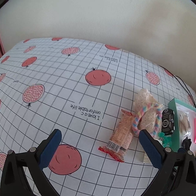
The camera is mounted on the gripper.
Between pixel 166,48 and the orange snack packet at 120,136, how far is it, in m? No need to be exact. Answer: 0.46
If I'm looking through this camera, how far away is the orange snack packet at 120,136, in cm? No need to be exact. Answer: 15
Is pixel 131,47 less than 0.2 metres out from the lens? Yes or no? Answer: No.
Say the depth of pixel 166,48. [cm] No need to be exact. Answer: 31
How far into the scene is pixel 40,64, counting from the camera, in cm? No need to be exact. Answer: 26
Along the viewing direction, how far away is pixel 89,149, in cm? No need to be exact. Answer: 15
